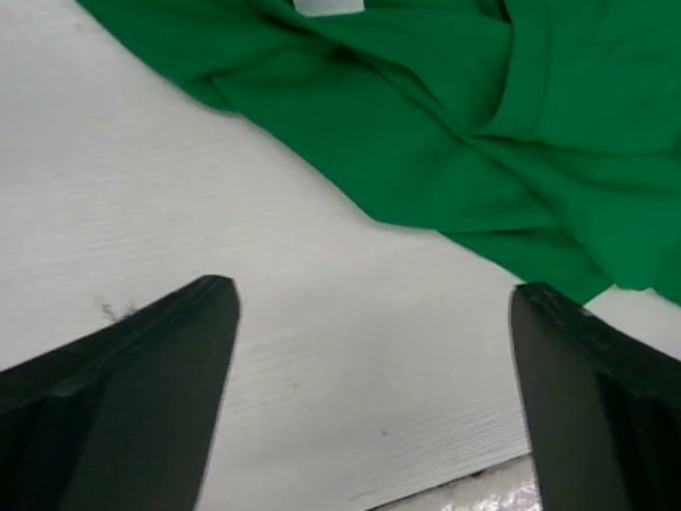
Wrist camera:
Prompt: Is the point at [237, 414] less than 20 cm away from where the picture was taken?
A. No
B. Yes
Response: A.

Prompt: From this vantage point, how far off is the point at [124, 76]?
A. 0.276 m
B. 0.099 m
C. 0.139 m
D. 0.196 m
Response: A.

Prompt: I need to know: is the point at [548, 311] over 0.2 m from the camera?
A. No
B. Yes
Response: A.

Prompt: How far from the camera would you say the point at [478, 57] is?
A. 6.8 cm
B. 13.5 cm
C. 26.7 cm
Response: C.

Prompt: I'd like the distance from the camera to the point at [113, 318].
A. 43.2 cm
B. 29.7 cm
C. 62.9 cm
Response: B.

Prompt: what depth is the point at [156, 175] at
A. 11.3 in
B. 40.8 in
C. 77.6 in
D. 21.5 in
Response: A.

